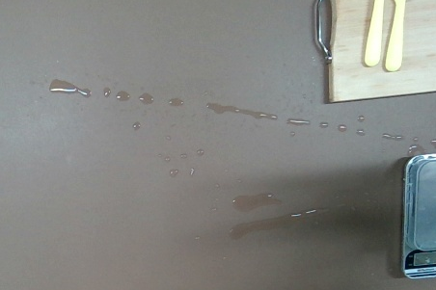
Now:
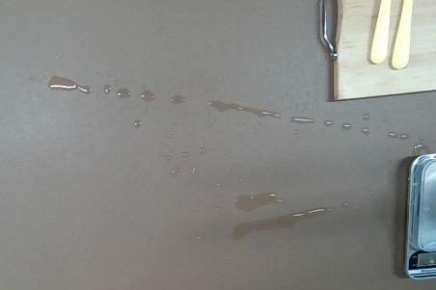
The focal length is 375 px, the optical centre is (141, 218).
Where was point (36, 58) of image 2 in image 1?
[37, 62]
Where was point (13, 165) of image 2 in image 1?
[15, 166]
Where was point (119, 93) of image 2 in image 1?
[118, 96]
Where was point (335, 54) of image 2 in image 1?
[329, 57]
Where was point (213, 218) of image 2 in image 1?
[211, 218]
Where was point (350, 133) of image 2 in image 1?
[346, 134]
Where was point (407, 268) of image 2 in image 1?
[404, 267]
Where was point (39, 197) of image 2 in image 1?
[39, 198]
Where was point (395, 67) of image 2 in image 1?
[388, 70]
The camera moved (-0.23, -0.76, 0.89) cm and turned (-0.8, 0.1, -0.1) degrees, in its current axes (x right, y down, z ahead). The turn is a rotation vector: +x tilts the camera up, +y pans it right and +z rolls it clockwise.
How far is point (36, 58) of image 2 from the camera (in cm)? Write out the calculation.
Match in image 1: (37, 62)
Lens distortion: small
Without the rotation = (37, 62) rotated by (0.8, -0.1, 0.1) degrees = (36, 56)
Parallax in y = 56 - 58 = -2 px, too small to triangulate
Estimated depth: about 56.1 cm
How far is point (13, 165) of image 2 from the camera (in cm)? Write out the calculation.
Match in image 1: (15, 166)
Lens distortion: small
Without the rotation = (15, 166) rotated by (0.8, -0.1, 0.1) degrees = (14, 160)
Parallax in y = 160 - 165 = -5 px, too small to triangulate
Estimated depth: about 59.6 cm
